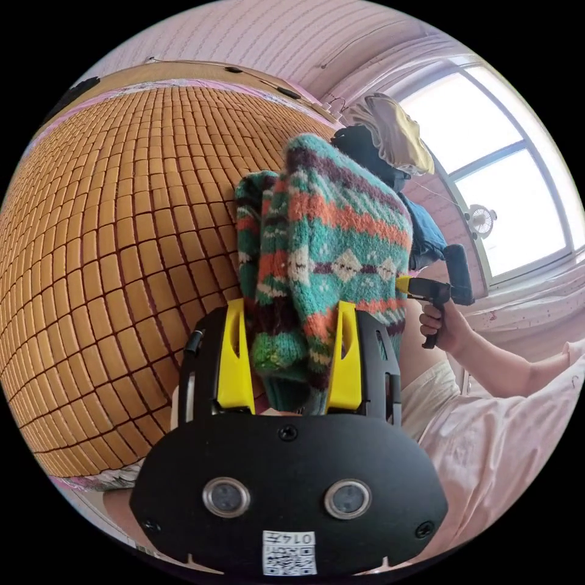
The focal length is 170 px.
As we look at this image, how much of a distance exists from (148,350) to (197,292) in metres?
0.072

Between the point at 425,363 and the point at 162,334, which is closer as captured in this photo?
the point at 162,334

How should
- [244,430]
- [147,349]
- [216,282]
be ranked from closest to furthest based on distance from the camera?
[244,430], [147,349], [216,282]

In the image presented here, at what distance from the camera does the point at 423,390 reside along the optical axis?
242 millimetres

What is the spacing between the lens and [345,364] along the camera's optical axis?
0.075 meters

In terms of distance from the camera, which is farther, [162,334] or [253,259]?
[253,259]

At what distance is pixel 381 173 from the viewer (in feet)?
1.298

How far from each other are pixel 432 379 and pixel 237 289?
1.248 feet

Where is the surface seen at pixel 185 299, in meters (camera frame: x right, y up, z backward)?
(-0.105, -0.001, -0.144)

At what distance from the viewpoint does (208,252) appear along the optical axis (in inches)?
6.57

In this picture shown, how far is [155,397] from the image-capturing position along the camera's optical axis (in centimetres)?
10.5

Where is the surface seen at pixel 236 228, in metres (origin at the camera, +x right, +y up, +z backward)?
(-0.073, 0.086, -0.193)

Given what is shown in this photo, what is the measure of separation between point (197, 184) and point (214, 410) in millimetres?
248

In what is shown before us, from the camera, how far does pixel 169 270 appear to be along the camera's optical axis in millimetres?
140

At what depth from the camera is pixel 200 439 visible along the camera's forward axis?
0.040 m

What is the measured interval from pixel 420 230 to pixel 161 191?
65.5 cm

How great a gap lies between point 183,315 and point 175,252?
6.6cm

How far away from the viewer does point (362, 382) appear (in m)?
0.068

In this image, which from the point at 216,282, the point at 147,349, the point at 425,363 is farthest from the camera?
the point at 425,363

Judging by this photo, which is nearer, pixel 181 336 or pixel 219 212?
pixel 181 336

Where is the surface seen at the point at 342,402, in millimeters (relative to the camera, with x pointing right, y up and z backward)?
(19, -42, -60)

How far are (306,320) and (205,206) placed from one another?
0.620ft

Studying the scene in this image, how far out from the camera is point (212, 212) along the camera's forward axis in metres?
0.180
